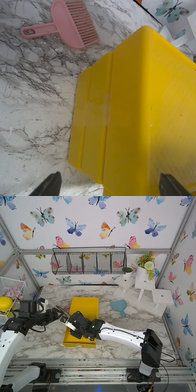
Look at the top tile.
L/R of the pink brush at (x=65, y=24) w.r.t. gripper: left
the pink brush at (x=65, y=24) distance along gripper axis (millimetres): 320
